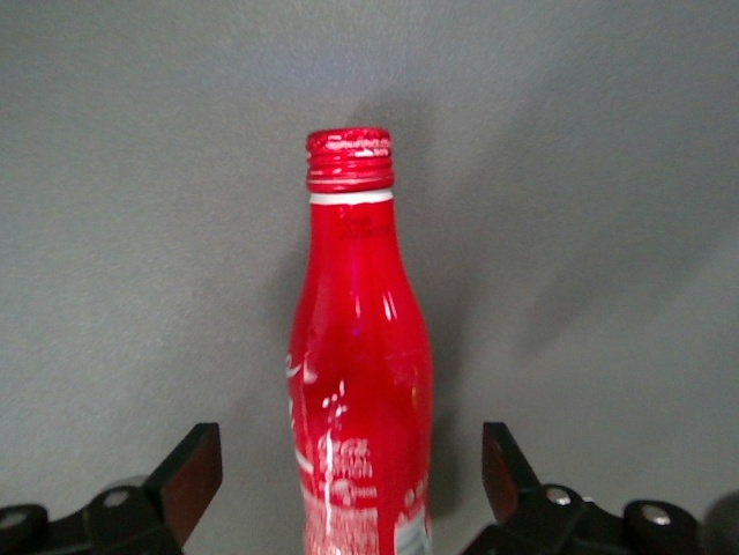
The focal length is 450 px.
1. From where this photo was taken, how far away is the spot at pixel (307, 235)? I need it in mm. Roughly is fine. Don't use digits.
one hundred sixty-four millimetres
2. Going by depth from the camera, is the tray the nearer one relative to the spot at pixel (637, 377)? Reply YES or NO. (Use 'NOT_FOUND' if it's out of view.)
NOT_FOUND
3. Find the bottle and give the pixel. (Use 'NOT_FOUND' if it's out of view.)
(360, 360)
